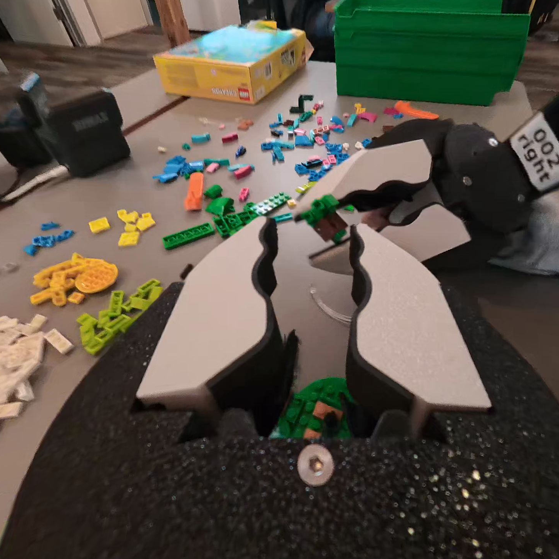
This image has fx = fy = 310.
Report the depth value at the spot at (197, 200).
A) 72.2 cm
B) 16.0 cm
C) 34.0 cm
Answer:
C
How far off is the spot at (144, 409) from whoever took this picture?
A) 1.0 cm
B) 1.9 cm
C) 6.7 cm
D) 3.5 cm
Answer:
C
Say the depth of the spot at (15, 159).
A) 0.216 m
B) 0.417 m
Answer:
B
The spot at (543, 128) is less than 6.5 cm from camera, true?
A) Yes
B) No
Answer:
B
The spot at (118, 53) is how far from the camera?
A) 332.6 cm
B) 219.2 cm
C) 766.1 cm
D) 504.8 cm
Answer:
A
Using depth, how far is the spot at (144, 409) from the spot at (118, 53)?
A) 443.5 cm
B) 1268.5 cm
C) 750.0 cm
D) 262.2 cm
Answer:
A
